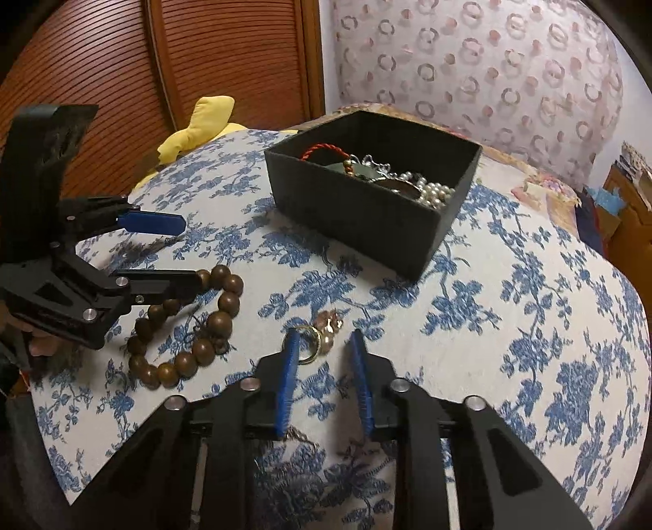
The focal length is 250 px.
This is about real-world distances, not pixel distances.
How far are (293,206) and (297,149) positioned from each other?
0.161 feet

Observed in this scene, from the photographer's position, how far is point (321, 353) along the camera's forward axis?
0.421 feet

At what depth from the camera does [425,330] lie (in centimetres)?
13.1

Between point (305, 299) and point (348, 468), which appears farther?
point (305, 299)

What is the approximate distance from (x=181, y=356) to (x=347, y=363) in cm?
9.0

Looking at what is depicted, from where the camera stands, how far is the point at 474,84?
114.5cm

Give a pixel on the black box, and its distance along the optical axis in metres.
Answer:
[358, 215], 0.145 metres

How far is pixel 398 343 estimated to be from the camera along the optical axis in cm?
12.8

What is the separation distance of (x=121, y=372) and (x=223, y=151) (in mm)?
311

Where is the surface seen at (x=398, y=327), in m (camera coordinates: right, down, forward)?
(0.041, 0.029, 0.134)

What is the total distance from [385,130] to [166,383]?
0.269 m

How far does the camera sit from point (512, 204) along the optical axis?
0.197 m

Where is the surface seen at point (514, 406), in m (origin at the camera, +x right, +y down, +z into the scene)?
(0.105, 0.073, 0.095)

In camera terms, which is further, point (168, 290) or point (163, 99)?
point (163, 99)

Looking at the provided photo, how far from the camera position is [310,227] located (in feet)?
0.619

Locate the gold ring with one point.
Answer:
(311, 340)

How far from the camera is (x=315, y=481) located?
0.087m

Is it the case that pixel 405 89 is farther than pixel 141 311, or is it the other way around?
pixel 405 89

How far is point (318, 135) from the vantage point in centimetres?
19.0
